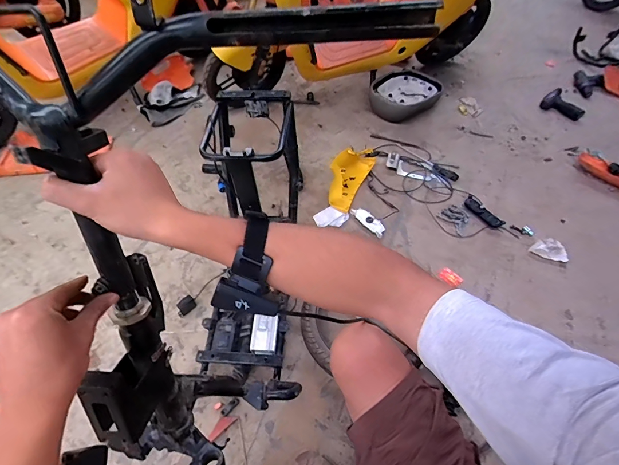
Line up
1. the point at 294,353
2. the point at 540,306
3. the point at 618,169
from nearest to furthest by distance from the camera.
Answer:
the point at 294,353
the point at 540,306
the point at 618,169

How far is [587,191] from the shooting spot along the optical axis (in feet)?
4.825

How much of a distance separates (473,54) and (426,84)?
0.755 meters

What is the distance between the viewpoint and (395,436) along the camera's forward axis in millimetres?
437

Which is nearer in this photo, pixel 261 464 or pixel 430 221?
pixel 261 464

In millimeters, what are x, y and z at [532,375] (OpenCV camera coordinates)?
(149, 96, 218)

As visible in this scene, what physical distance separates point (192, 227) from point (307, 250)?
111 millimetres

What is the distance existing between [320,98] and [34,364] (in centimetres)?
170.0

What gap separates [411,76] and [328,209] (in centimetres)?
98.2

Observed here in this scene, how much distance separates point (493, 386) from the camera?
0.743 feet

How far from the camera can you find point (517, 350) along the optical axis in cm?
23.2

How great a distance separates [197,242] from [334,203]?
0.960m

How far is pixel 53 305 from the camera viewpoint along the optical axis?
0.289m

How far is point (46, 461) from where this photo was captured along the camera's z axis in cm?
24.5

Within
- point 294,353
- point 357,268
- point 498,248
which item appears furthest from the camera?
point 498,248

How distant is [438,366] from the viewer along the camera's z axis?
25.7cm

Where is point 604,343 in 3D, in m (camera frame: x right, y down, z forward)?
(0.911, 0.345, 1.011)

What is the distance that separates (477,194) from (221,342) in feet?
3.758

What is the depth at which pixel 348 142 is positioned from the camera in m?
1.576

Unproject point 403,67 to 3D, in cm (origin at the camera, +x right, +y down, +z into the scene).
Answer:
(54.5, -94.7, 200.0)

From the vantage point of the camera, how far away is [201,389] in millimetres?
549

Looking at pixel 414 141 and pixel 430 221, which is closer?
pixel 430 221
